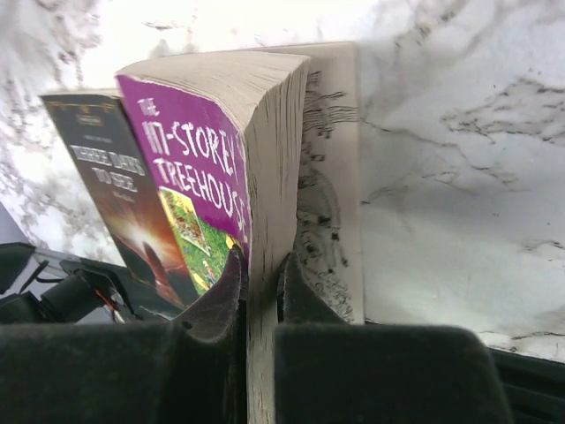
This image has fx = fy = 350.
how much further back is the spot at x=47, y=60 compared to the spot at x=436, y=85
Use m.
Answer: My estimate is 0.148 meters.
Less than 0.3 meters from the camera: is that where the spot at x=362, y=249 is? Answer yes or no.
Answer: Yes.
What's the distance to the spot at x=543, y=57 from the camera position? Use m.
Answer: I'd estimate 0.102 meters.
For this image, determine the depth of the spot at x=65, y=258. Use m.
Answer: 0.556 meters.
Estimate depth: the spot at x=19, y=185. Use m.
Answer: I'd estimate 0.501 meters.
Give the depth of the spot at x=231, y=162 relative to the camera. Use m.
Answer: 0.119 meters.
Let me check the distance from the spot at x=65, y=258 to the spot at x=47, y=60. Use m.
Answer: Looks like 0.384 meters.
